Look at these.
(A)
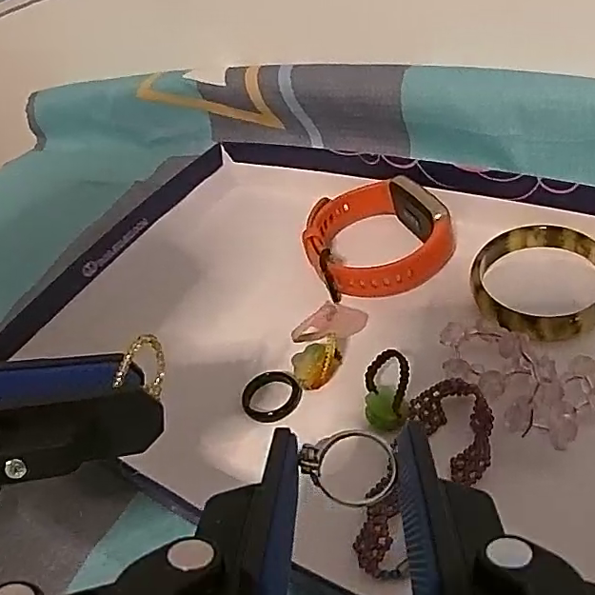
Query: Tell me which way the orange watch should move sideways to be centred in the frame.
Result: Left
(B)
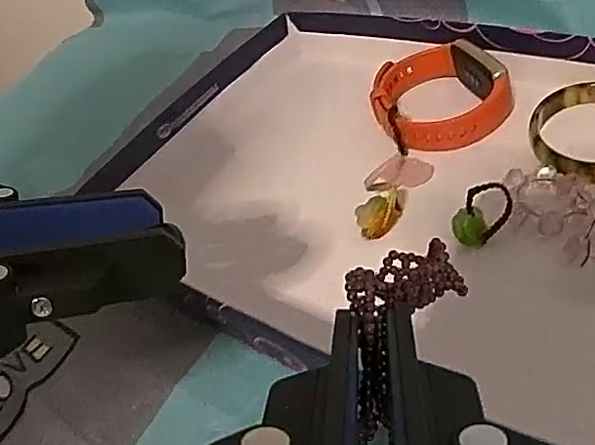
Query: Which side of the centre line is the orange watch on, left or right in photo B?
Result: Right
